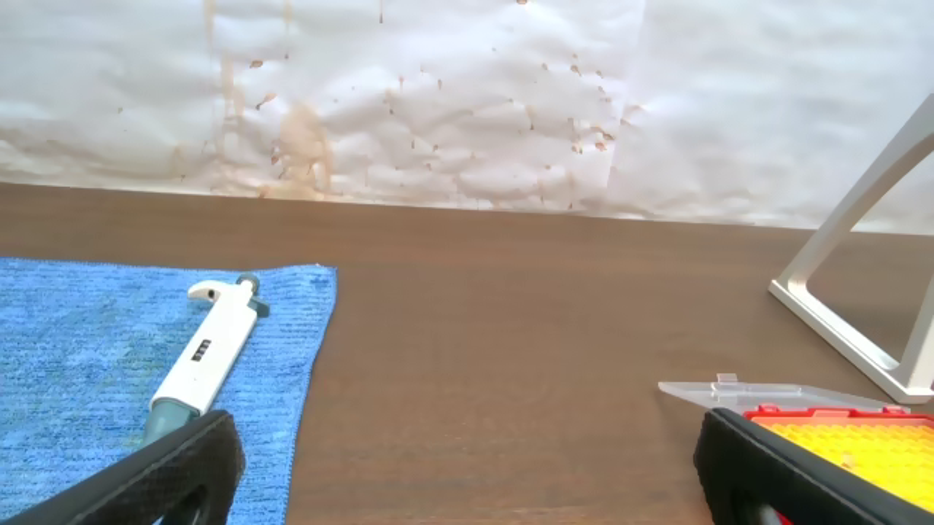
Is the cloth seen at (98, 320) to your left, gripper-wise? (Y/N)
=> Y
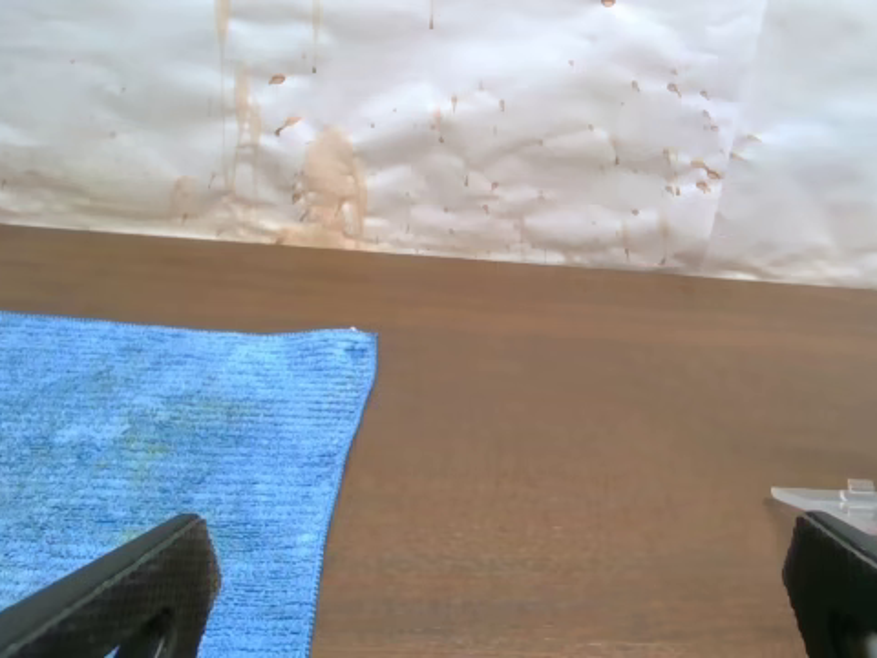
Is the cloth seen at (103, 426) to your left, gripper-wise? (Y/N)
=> Y
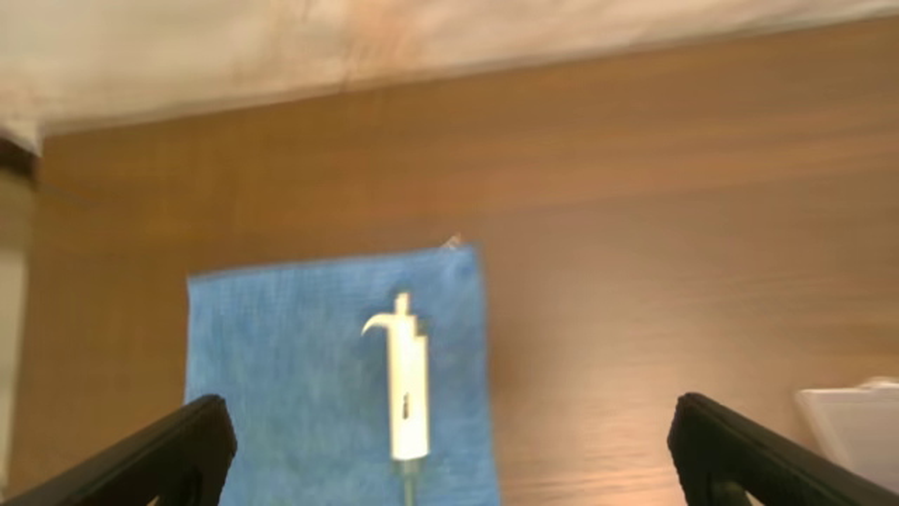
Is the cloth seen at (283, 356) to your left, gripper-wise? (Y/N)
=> Y
